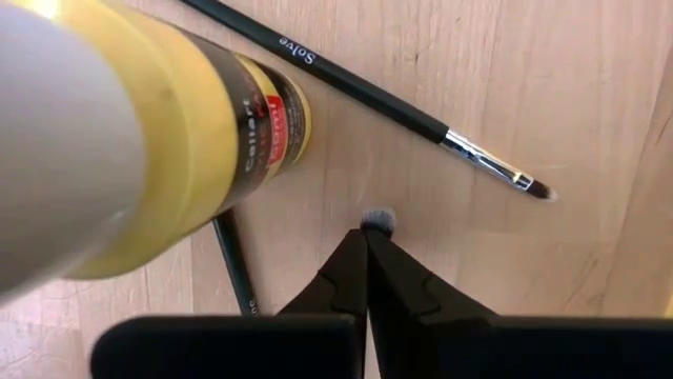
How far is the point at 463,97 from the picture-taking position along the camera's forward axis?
0.10 metres

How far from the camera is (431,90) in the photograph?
4.03 inches

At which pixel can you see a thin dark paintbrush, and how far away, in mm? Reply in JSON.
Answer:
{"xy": [358, 94], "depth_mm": 101}

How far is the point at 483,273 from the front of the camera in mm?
113

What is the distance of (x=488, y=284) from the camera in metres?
0.11

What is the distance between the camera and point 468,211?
0.357 ft

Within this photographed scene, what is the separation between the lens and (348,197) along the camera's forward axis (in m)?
0.11

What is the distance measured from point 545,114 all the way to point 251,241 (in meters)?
0.10

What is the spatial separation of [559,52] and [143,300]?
0.535 feet

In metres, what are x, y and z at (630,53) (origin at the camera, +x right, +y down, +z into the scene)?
(0.083, -0.037, 0.095)

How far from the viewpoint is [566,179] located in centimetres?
10.3

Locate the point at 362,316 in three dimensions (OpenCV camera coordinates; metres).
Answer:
(0.005, 0.022, 0.059)

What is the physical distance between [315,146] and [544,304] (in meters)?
0.09

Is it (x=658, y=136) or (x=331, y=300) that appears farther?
(x=658, y=136)

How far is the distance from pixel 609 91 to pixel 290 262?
11.1 cm

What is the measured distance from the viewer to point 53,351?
0.14 metres

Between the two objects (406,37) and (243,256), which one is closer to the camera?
(406,37)
